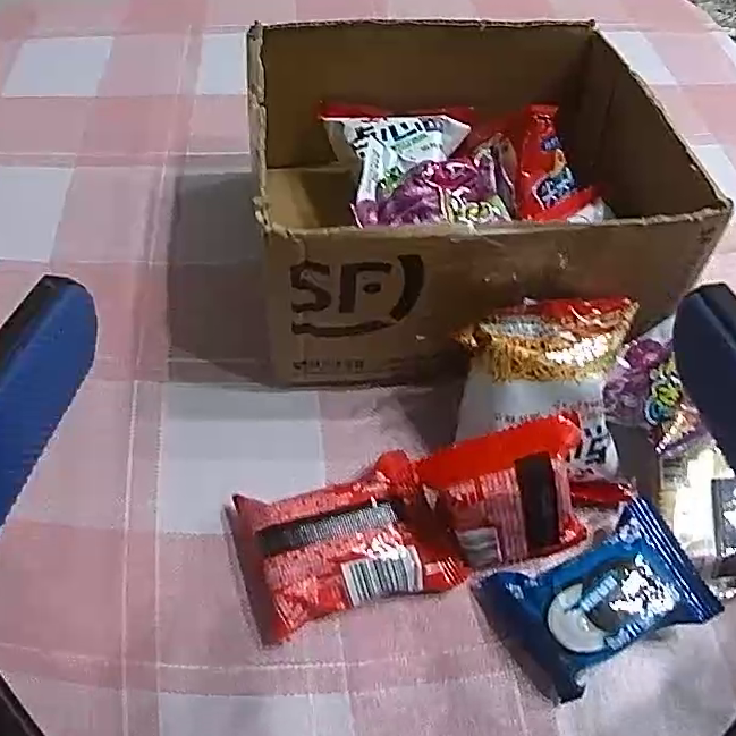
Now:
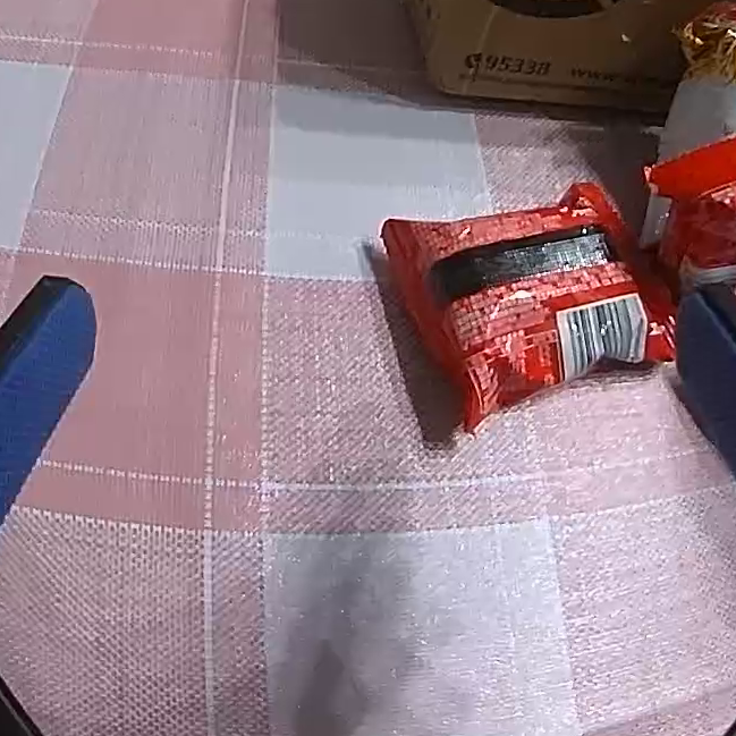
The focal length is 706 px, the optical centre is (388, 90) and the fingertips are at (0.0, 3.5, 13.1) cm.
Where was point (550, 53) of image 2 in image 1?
[361, 354]
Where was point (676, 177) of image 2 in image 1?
[431, 468]
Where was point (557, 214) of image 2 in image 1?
[349, 492]
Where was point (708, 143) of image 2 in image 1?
[472, 435]
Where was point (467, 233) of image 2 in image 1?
[277, 512]
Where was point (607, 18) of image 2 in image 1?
[399, 328]
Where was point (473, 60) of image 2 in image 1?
[300, 365]
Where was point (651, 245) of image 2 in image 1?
[432, 507]
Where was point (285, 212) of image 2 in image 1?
[170, 485]
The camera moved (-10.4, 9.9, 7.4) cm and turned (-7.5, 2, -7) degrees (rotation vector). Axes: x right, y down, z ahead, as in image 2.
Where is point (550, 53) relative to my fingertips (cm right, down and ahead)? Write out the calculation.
Match in image 1: (361, 354)
Lens distortion: small
With the camera's turn undone = (361, 354) rotated by (7.5, -2, 7) degrees = (312, 247)
Shift in x = 312 - 550 = -238 px
Pixels from centre = 312 - 388 = -76 px
Depth = (focal length · move right - pixels from centre · move ahead) / shift = (706 · (-10.4) - (-76) · 7.4) / (-238) = (-7342.4 - (-562.4)) / (-238) = -6780 / (-238) = 28.5 cm
Right of the camera ≈ 6.7 cm
Down from the camera ≈ -1.5 cm
From the fingertips = (right, down, depth) - fingertips = (6.7, -1.5, 28.5) - (0.0, 3.5, 13.1) = (6.7, -5.0, 15.4) cm
Would closing now pinch that exact spot? no
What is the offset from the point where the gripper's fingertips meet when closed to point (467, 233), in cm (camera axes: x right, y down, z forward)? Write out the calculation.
Match in image 1: (277, 512)
Lens distortion: too large to triangulate
Estimated depth ≈ 21.8 cm
Right of the camera = (x - centre x) · depth / focal length = (467 - 388) · 21.8 / 706 = 2.4 cm
Down from the camera = (y - centre y) · depth / focal length = (233 - 90) · 21.8 / 706 = 4.4 cm
From the fingertips = (right, down, depth) - fingertips = (2.4, 4.4, 21.8) - (0.0, 3.5, 13.1) = (2.4, 0.9, 8.7) cm
Would closing now pinch that exact spot? no
